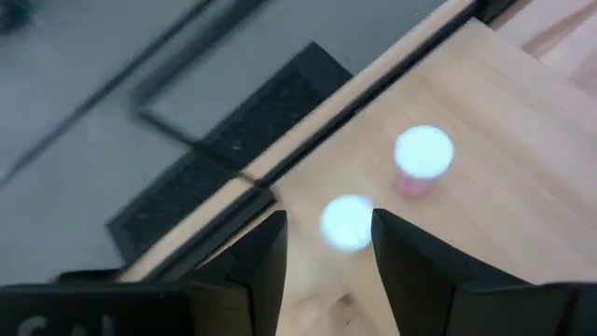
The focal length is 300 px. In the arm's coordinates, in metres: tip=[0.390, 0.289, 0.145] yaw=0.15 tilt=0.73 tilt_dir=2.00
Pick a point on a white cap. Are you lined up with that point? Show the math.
White cap: at (423, 149)
Going straight down, the gripper lands at: (341, 236)
Offset right in the image: about 0.041 m
Offset up in the image: about 0.039 m
Image right, in the arm's axes = (cos(yaw), sin(yaw)) = (cos(0.15), sin(0.15)) = (0.989, 0.149)
Image up, in the arm's axes = (-sin(yaw), cos(yaw)) = (-0.149, 0.989)
Move = offset right * image right + offset up * image up = 0.041 * (0.989, 0.149) + 0.039 * (-0.149, 0.989) = (0.035, 0.045) m
Goal = tip + move = (0.390, 0.289) + (0.035, 0.045) = (0.425, 0.334) m
Distance to move = sqrt(0.035^2 + 0.045^2) = 0.057 m
Lined up (within 0.02 m)? 0.057 >= 0.02, so no
